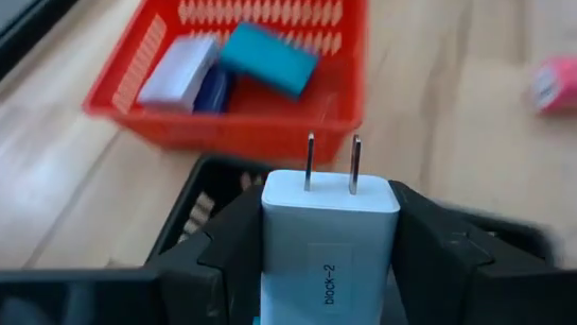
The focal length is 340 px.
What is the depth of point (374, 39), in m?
0.27
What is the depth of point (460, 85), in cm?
23.8
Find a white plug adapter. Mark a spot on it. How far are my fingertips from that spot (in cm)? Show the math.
Where the fingertips would meet: pixel (325, 197), depth ≈ 11.0 cm
White plug adapter: pixel (330, 235), depth ≈ 8.5 cm
Ahead = object depth − fingertip depth = 8.5 − 11.0 = -2.5 cm
Right of the fingertips ≈ -0.1 cm
Down from the fingertips ≈ 0.5 cm
Straight-line distance = √(ahead² + right² + down²) = √((-2.5)² + (-0.1)² + 0.5²) = 2.6 cm
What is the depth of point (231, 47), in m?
0.23
